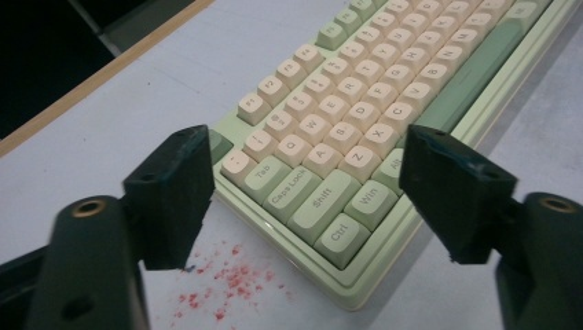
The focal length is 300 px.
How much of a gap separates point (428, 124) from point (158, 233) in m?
0.144

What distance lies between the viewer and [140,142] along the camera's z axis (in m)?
0.275

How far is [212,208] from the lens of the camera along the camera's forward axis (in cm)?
20.6

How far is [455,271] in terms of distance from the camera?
5.58 inches

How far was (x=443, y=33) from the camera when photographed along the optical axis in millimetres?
201

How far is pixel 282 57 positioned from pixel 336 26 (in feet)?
0.259

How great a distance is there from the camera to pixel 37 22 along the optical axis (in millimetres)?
1250

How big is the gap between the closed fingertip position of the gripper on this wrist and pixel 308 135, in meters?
0.072

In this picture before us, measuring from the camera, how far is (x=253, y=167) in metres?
0.177

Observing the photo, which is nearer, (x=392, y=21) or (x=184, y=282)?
(x=184, y=282)

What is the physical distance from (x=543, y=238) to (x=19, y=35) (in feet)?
5.819

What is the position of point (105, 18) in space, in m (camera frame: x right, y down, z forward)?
(-0.860, -0.677, 1.363)

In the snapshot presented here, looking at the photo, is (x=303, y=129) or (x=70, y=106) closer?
(x=303, y=129)

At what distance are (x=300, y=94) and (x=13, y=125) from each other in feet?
6.005

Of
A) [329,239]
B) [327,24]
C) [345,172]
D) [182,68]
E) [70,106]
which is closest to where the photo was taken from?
[329,239]

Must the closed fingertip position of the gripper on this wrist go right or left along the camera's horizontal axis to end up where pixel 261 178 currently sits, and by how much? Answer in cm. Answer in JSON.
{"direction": "left", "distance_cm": 2.1}

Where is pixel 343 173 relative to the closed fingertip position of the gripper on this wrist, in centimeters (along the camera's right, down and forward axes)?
(2.2, 0.9, 4.8)

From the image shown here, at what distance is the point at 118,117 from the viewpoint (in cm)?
31.2

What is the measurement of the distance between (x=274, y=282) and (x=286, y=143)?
0.258 feet

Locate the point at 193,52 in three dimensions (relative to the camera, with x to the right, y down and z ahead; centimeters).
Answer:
(-11.5, -13.1, 34.7)

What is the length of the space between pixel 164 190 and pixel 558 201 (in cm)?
9.6

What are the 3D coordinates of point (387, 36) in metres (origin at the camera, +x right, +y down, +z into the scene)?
(0.067, -0.091, 0.209)

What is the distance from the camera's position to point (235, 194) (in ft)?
0.567

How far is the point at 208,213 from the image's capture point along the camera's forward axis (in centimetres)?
20.4

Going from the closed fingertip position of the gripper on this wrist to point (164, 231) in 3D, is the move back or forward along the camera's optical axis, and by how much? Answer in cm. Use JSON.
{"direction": "back", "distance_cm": 3.2}

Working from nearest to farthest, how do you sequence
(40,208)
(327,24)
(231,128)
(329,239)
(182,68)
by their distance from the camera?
1. (329,239)
2. (231,128)
3. (327,24)
4. (40,208)
5. (182,68)

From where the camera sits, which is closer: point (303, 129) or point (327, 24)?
point (303, 129)
